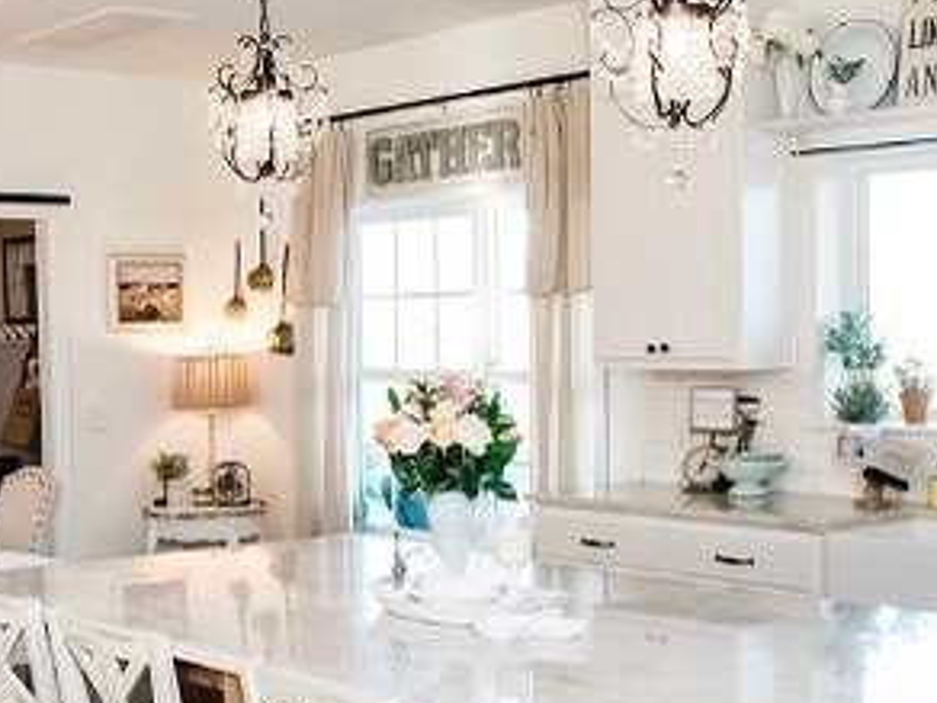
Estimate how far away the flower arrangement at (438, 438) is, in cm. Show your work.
Edge pixels: (373, 437), (522, 437)
True span ≈ 32.4 cm
Apparent span = 522 - 373 = 149 px
Focal length ≈ 1700 px
Depth = focal length * true span / apparent span = 1700 * 32.4 / 149 = 369.7 cm
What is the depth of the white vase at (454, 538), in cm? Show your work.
Edge pixels: (450, 491), (453, 575)
True span ≈ 18.6 cm
Apparent span = sqrt((453 - 450)^2 + (575 - 491)^2) = 84 px
Depth = focal length * true span / apparent span = 1700 * 18.6 / 84 = 376.4 cm
